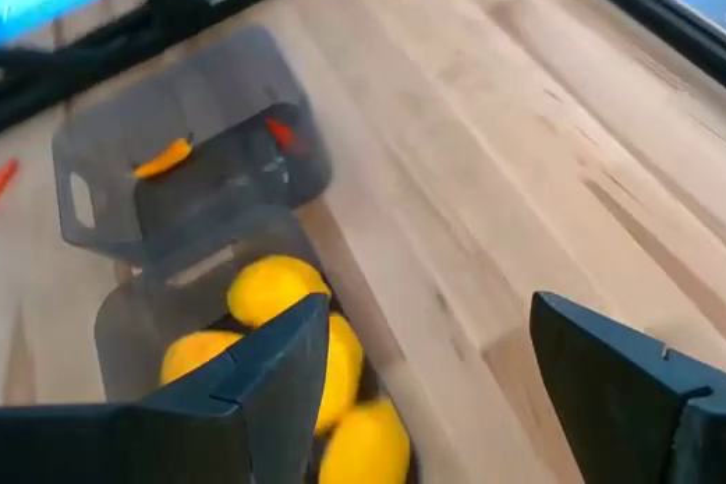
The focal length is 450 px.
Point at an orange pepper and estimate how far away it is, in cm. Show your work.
Position in the image: (169, 158)
Opposite edges: (140, 177), (188, 144)
Size in the image = sqrt((188 - 140)^2 + (177 - 144)^2) = 58 px
Physical size ≈ 5.5 cm
Distance from the camera = focal length * physical size / size in the image = 450 * 5.5 / 58 = 42.7 cm
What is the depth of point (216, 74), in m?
0.40
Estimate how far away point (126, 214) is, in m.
0.41
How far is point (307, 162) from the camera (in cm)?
39.1
